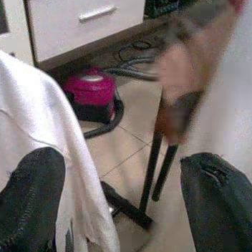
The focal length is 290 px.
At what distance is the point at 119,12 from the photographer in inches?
46.65

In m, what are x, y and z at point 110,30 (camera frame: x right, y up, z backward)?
(-0.065, 0.387, -1.203)

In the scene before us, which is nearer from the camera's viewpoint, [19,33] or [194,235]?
[194,235]

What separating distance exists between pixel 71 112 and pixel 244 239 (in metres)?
0.201

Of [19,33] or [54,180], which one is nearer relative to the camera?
[54,180]

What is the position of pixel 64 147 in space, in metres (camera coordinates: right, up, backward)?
(-0.054, -0.020, -0.253)

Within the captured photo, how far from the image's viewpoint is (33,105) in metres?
0.223

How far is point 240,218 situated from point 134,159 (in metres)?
1.132

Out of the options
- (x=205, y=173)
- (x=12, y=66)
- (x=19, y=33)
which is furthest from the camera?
(x=19, y=33)

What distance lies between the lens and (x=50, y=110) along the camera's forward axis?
24.0 centimetres

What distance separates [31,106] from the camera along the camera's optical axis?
0.223 meters

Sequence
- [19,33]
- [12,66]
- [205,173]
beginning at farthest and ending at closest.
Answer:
[19,33] > [12,66] > [205,173]

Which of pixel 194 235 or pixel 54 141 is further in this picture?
pixel 54 141

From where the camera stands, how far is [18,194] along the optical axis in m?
0.069

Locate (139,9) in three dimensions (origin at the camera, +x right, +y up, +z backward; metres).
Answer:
(0.053, 0.492, -1.267)

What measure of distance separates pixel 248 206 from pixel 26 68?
7.78 inches

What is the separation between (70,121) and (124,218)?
2.618 feet

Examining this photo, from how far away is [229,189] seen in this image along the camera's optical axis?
0.075 meters

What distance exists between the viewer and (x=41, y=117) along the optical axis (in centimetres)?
23.0

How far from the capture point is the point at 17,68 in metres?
0.215

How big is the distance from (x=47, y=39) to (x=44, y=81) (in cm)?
81.5

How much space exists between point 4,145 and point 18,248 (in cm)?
19.3

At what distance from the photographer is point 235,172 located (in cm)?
8.3
